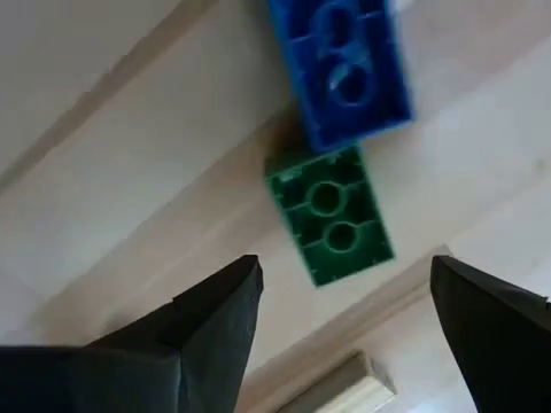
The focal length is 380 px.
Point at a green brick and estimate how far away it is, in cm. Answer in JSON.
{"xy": [328, 218], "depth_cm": 12.5}
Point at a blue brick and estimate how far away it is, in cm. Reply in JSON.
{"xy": [339, 69], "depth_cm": 10.4}
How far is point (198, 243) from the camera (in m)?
0.15
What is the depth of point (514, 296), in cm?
7.8
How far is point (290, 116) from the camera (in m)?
0.13
